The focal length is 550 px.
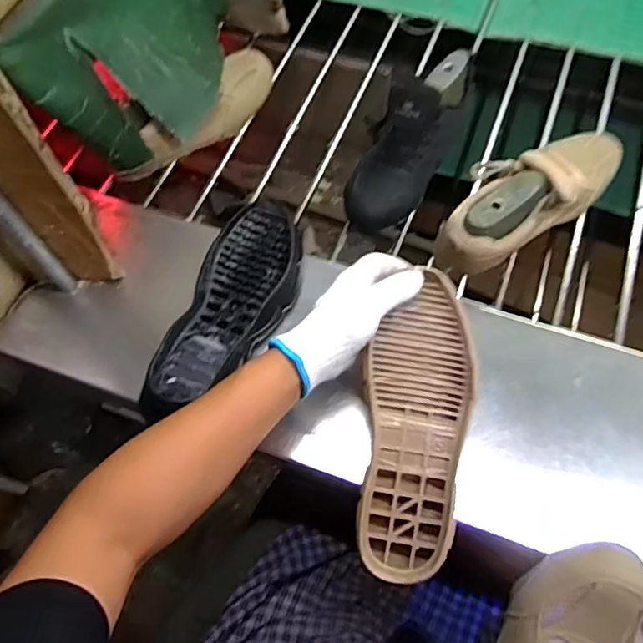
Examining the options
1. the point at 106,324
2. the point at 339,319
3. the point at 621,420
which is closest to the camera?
the point at 339,319

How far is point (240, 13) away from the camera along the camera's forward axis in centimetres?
84.9

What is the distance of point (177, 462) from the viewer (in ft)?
1.412

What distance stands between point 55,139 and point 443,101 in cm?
60.0

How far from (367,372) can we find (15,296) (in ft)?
1.413

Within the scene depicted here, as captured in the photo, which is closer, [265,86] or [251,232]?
[251,232]

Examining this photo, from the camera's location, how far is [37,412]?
31.46 inches

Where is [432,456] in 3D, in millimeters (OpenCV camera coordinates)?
(106, 128, 518)

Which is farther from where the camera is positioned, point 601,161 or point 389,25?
point 389,25

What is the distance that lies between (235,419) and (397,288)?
0.194 m

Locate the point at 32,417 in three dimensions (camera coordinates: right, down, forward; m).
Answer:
(-0.422, 0.140, 0.799)

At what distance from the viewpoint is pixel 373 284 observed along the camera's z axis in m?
0.528

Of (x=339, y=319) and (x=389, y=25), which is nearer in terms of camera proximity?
(x=339, y=319)

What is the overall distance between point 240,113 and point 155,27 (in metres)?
0.150

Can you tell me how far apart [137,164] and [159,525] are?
509 mm

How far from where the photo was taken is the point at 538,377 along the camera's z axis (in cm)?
58.8

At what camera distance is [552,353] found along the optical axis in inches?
23.47

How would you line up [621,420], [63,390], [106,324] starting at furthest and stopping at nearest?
[63,390]
[106,324]
[621,420]

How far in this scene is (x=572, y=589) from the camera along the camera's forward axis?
45.9cm

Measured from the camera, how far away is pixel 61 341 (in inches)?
26.16

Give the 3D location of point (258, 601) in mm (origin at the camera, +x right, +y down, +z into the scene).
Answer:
(-69, 307, 599)

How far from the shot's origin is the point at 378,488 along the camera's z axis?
519 mm

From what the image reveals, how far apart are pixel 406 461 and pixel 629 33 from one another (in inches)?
31.16
